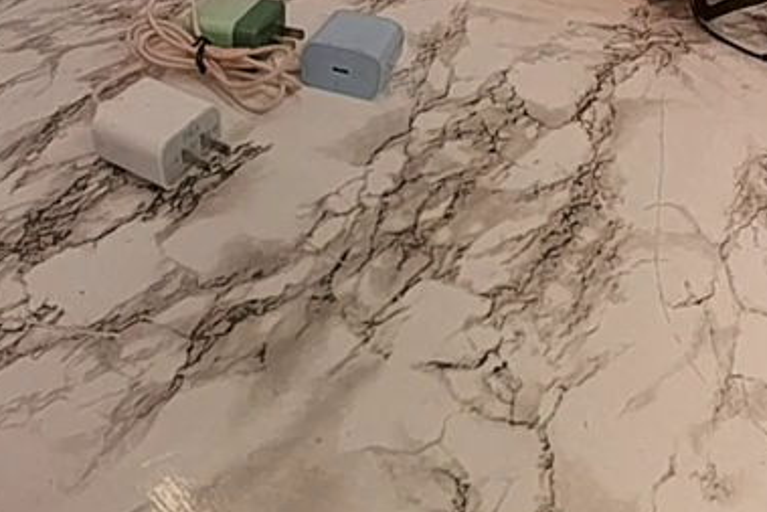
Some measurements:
Input: how far apart the blue charger at (353, 53) and the white charger at (154, 130)
Measure in millimetres. No need to be exact.
Output: 108 mm
Input: What's the blue charger at (353, 53)'s width? Measure in millimetres. No need to be exact.
Output: 44 mm
Input: Check which of the blue charger at (353, 53) and the white charger at (154, 130) is farther from the camera.
Output: the blue charger
